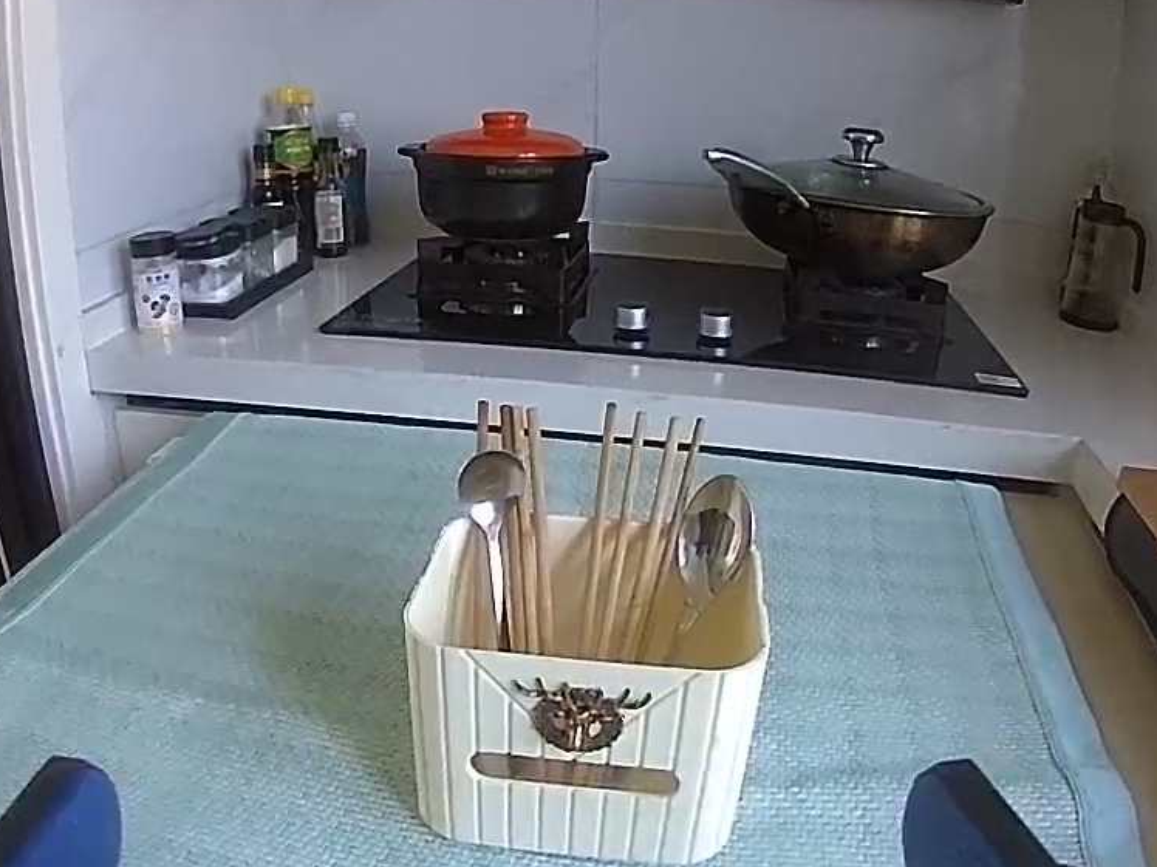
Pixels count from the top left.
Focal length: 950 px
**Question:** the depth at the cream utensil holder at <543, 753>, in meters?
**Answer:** The cream utensil holder at <543, 753> sits about 0.414 m away.

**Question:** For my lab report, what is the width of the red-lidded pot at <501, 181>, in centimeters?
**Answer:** 20.0 cm or so.

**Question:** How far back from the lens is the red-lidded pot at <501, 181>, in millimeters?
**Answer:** 1034 mm from the camera.

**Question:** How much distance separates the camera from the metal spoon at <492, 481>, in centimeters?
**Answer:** Close to 48.8 cm.

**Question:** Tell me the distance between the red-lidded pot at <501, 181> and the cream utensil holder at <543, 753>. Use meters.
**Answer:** Best guess: 0.771 m.

